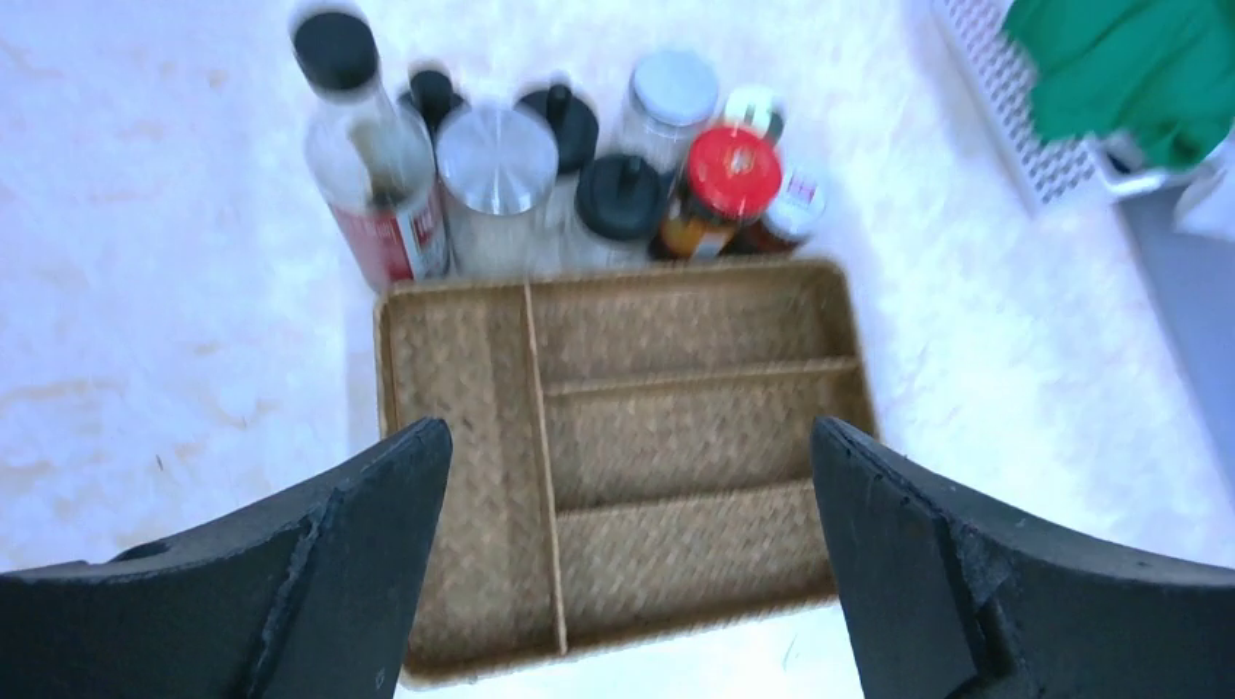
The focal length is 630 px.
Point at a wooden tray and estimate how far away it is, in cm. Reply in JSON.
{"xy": [685, 430], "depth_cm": 50.3}
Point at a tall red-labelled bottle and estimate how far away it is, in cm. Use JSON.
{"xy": [372, 162], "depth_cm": 31.1}
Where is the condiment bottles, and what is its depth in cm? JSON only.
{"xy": [500, 152], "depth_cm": 36.0}
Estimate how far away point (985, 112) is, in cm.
65.6
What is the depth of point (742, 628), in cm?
47.4
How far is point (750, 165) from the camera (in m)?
0.42
